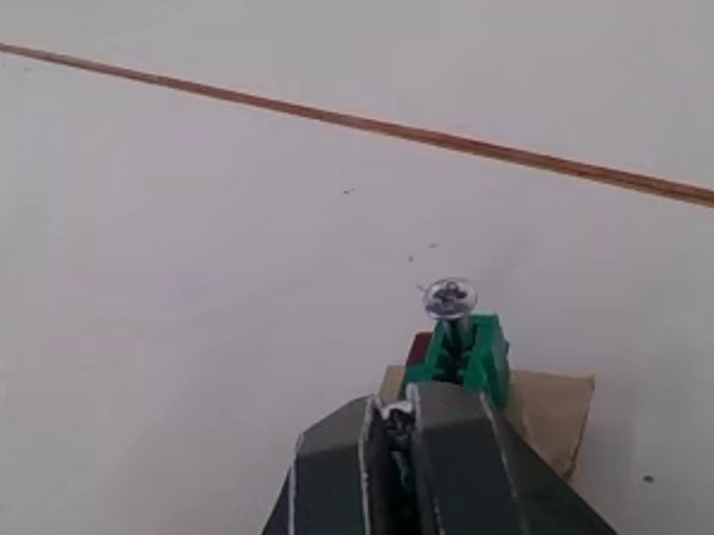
how far is it pixel x=684, y=299 to pixel x=340, y=199
(in millimeters) Tell me briefly.
It's about 56 mm.
In this picture, how far from the camera is pixel x=684, y=299, in millimeters? Tell me briefly.
The depth is 129 mm.
Say the depth of pixel x=562, y=505. (in millimeters) Tell me briefly.
71 mm.
Could you check if pixel x=421, y=354 is closer to the camera than 250 mm?
yes
I'm checking: pixel x=208, y=75 further than 130 mm from the camera?
yes
In this image, which is closer: pixel x=481, y=321 or pixel x=340, y=111? Tell me briefly.
The closer one is pixel x=481, y=321.
What depth does the camera see pixel x=340, y=199 at, in millimeters? Tell me briefly.
Pixel x=340, y=199 sits about 155 mm away.
how far pixel x=421, y=354 from pixel x=340, y=111
(in millimeters) Tell me briefly.
That's roughly 61 mm.
